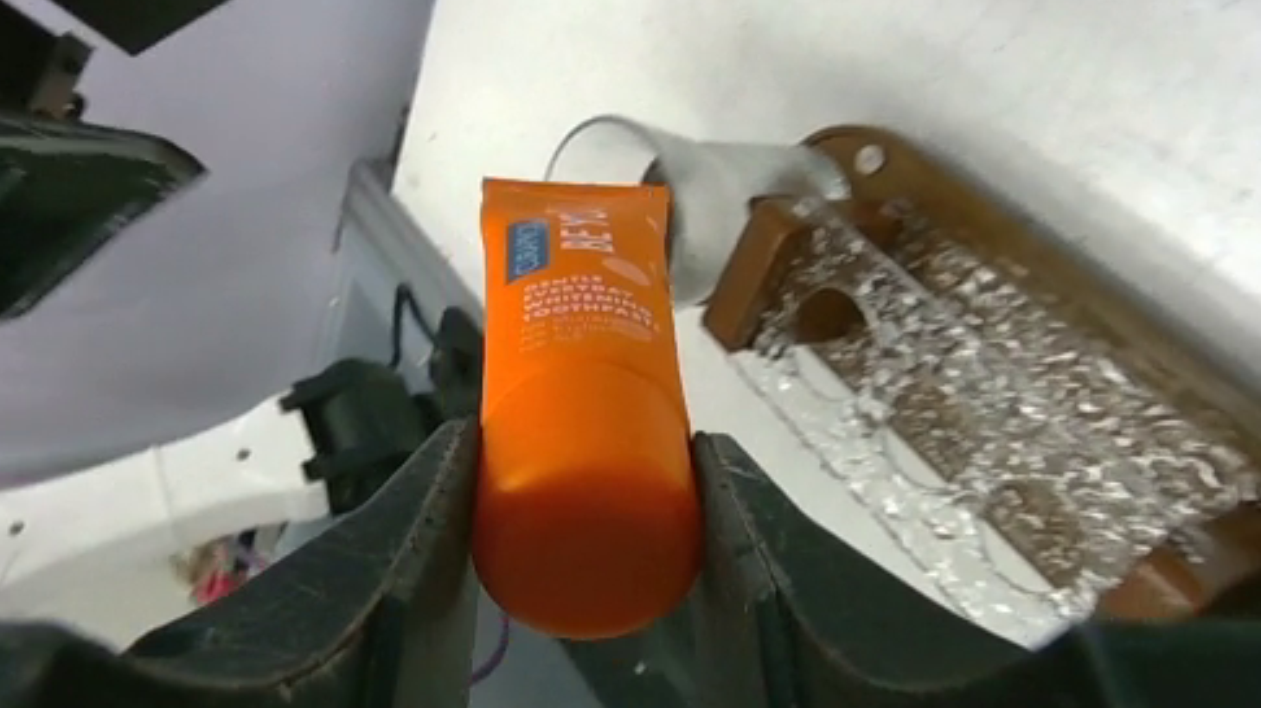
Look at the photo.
**Would the small orange wedge-shaped toothpaste tube make it through a 1 cm-wide passage?**
no

